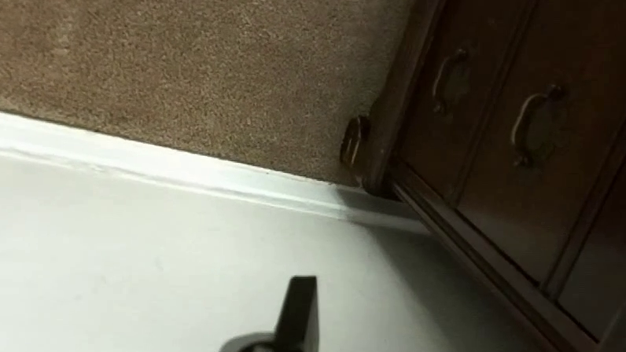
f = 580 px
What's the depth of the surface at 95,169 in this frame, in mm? 700mm.
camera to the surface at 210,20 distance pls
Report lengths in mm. 734mm.
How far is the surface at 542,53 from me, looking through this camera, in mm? 488mm.
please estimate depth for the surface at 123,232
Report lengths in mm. 580mm.
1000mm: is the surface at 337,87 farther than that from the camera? No.
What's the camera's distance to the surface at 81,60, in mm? 722mm.
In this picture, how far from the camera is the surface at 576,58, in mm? 448mm.
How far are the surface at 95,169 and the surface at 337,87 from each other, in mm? 322mm.
